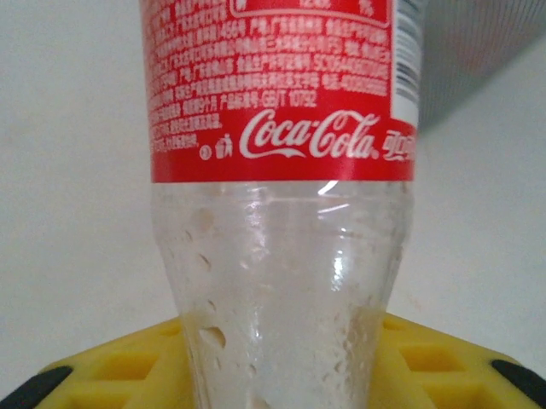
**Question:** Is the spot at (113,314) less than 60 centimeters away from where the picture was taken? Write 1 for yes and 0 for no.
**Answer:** 1

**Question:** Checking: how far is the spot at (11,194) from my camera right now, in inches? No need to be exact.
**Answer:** Roughly 10 inches.

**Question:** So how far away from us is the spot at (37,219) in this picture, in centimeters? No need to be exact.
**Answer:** Approximately 26 centimeters.

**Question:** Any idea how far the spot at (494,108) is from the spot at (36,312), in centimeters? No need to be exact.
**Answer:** Estimated: 49 centimeters.

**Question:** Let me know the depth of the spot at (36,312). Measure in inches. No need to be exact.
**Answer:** The spot at (36,312) sits about 9 inches away.

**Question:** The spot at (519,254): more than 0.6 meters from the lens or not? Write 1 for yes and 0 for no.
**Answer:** 0

